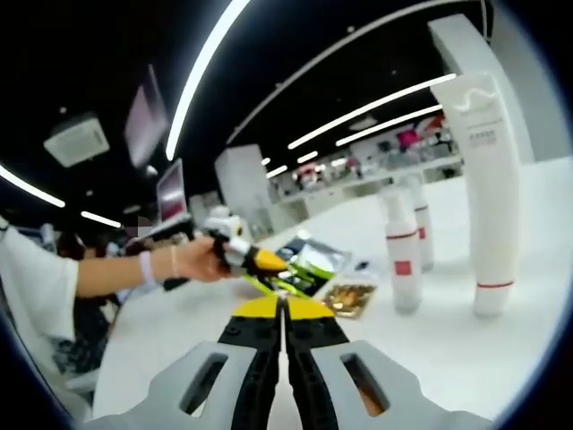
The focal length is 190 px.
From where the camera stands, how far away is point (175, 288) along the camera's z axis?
0.43 metres

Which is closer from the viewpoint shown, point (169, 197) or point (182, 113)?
point (169, 197)

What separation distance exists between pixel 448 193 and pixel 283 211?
11.127 feet

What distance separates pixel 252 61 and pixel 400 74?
296.7cm

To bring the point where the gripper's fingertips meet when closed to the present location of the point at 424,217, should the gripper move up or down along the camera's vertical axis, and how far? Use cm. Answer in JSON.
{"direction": "up", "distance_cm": 5.2}

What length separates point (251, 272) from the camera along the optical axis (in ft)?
0.90

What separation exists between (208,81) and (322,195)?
258.8 centimetres

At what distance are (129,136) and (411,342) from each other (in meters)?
1.35

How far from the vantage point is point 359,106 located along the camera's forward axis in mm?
3883

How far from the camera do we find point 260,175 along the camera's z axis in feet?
14.83

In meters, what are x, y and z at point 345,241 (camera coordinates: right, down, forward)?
(0.138, 0.063, 0.418)

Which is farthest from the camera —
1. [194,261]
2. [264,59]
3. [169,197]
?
[264,59]

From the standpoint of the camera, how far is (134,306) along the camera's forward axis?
1.108 ft

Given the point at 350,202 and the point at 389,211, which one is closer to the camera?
the point at 389,211

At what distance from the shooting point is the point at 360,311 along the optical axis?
0.578ft

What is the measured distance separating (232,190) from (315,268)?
424.9 centimetres

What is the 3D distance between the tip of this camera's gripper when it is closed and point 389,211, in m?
0.10

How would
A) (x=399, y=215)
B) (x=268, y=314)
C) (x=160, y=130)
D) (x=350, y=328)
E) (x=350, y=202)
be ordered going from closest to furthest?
(x=268, y=314) → (x=399, y=215) → (x=350, y=328) → (x=160, y=130) → (x=350, y=202)

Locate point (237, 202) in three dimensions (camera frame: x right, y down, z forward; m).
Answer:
(-1.076, -0.275, 4.270)

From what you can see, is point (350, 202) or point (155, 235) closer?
point (155, 235)

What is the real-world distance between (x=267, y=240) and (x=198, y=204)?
5113 millimetres

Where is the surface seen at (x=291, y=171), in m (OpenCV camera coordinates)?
(0.189, -1.200, 5.295)

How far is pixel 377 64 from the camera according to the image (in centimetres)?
232.7

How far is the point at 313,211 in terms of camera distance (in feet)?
10.19

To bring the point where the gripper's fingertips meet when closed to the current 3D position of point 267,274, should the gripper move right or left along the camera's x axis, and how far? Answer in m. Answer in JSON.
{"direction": "left", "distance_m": 0.037}

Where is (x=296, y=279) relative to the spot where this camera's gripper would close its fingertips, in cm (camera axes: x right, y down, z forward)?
(0.7, 4.5, 14.9)

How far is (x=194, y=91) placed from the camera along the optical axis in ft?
6.18
